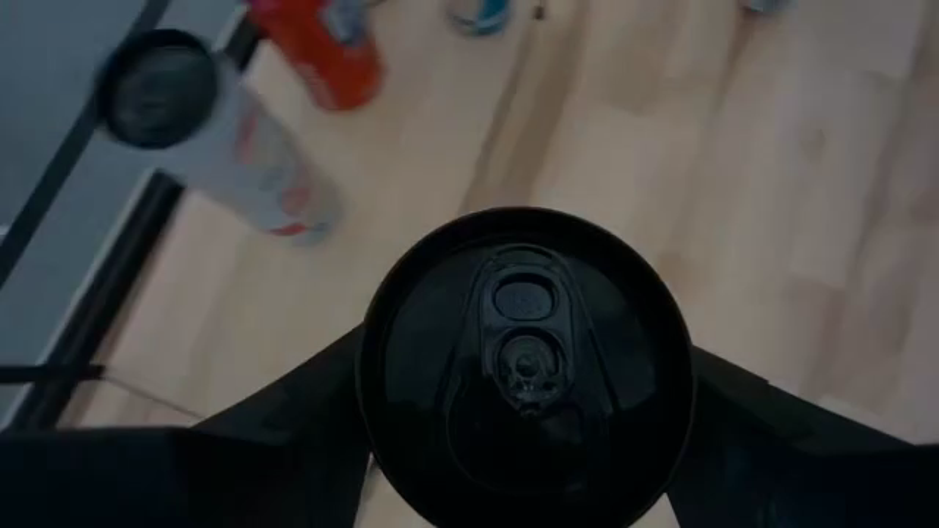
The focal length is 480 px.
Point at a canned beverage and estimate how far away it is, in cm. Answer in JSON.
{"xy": [181, 110], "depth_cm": 19.4}
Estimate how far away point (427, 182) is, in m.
0.34
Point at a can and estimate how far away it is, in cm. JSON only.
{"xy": [317, 30], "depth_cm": 27.3}
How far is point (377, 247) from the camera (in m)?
0.34
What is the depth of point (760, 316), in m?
0.36
